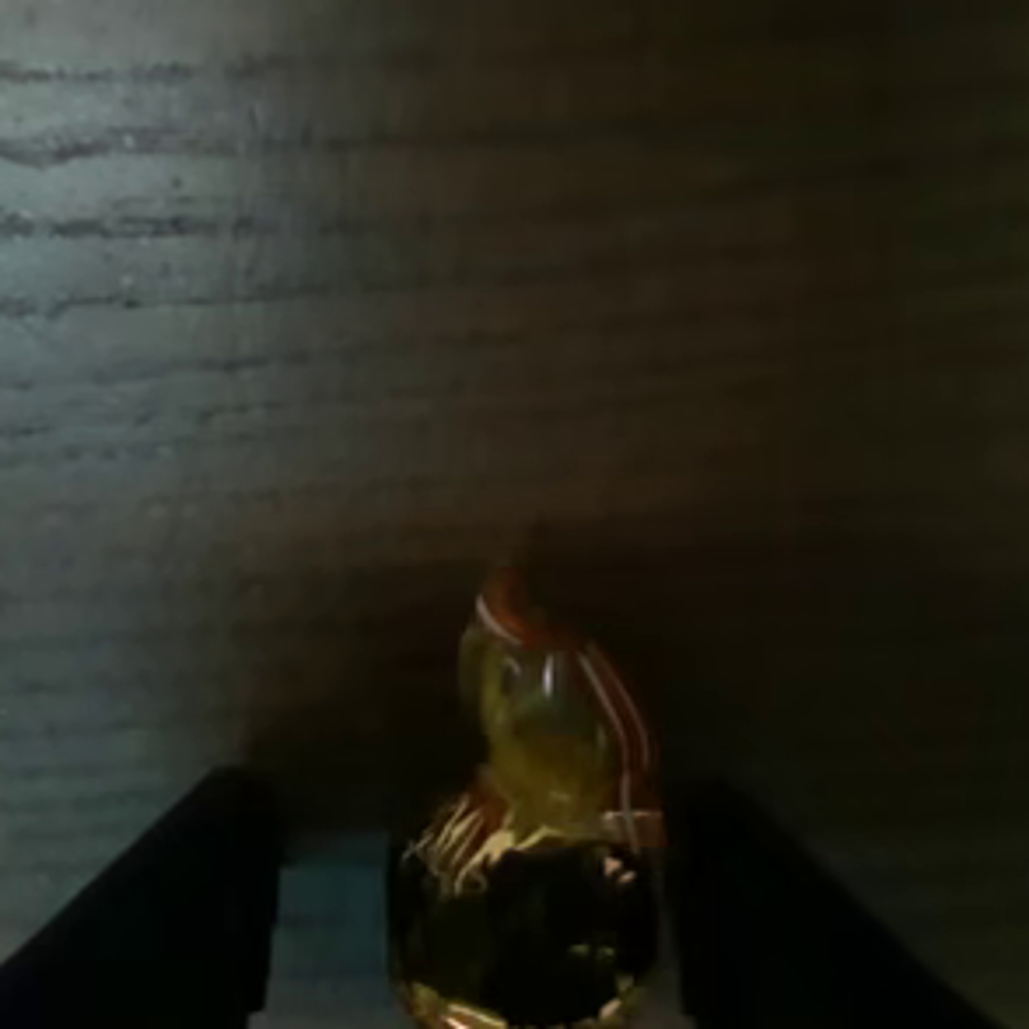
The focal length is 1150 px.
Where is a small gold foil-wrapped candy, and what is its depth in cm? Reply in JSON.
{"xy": [519, 890], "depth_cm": 7.8}
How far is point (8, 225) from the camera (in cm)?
8.4
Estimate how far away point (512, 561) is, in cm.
9.2
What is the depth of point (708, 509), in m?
0.09
